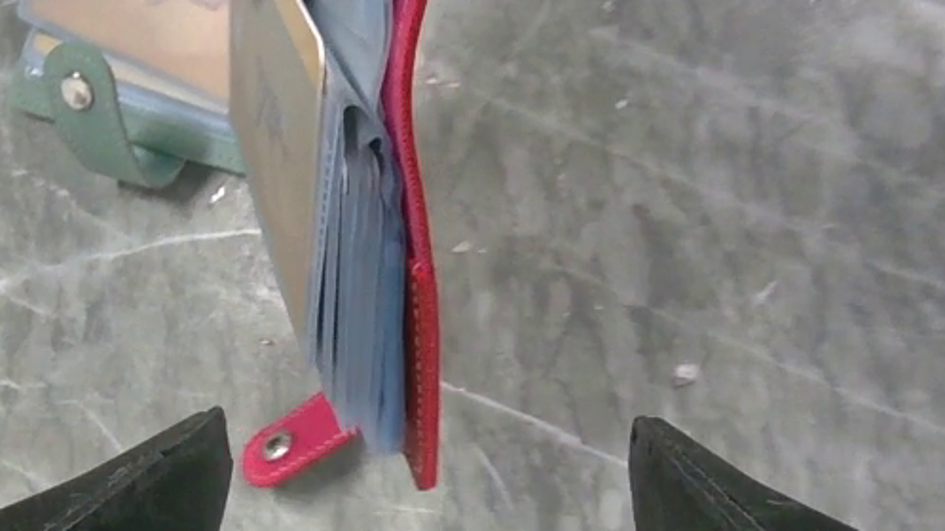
Based on this wrist cam shot, is the gold card located at <281, 59> left of where the TCP is now? Answer yes or no. Answer: Yes.
how far till the fingertips are even with the gold card located at <281, 59>
I need it in centimeters. Answer: 4.2 centimetres.
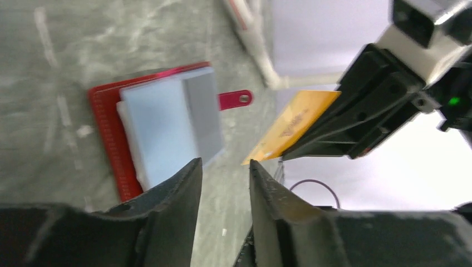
Based on this wrist cam shot, is the tan-orange card located at <307, 105> left of where the TCP is now? Answer yes or no. Answer: No.
how far till the fingertips are even with the tan-orange card located at <307, 105>
I need it in centimeters. Answer: 5.2 centimetres.
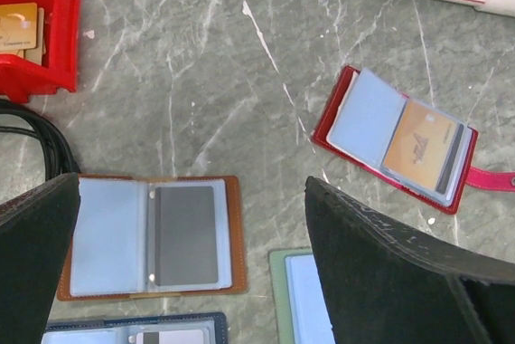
Based on this wrist cam shot, is the tan-orange credit card located at <424, 134> left of where the TCP is now? Answer yes or no. Answer: No.
how far till the fingertips are even with the tan-orange credit card located at <424, 134>
I need it in centimeters. Answer: 17.6 centimetres.
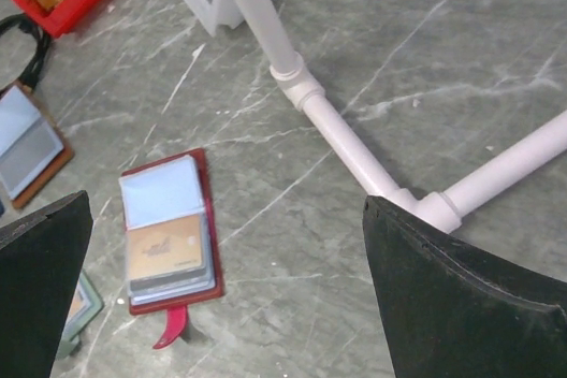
Based on this wrist cam shot, is the tan-orange credit card located at <165, 243> left of where the TCP is now? Answer yes or no. Answer: Yes.
how far till the fingertips are even with the tan-orange credit card located at <165, 243>
I need it in centimeters. Answer: 14.8 centimetres.
